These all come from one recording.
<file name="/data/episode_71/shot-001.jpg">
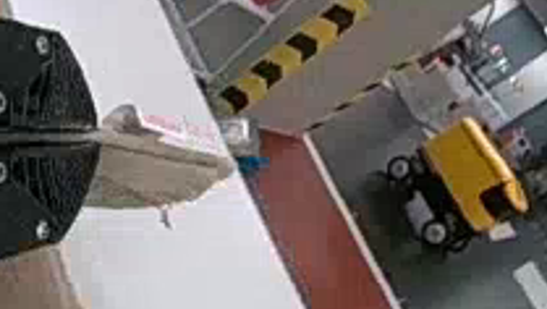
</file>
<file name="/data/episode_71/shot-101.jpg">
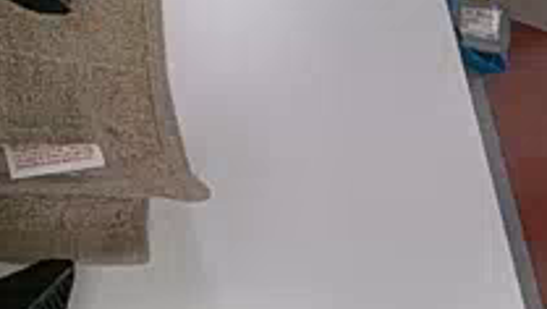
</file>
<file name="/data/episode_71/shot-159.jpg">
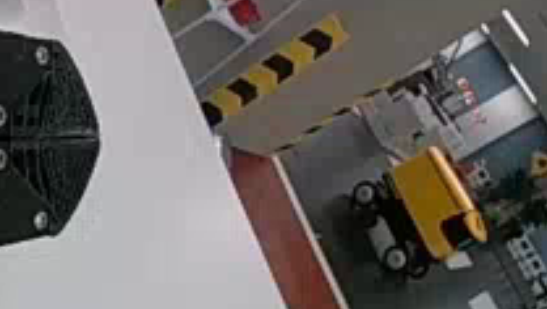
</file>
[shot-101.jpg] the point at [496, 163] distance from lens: 2.01 meters
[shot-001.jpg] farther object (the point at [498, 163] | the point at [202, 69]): The point at [498, 163]
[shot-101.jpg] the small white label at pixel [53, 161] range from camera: 0.21 meters
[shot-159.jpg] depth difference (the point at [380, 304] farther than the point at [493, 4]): 1.00 meters
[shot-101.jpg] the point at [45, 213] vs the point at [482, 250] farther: The point at [482, 250]
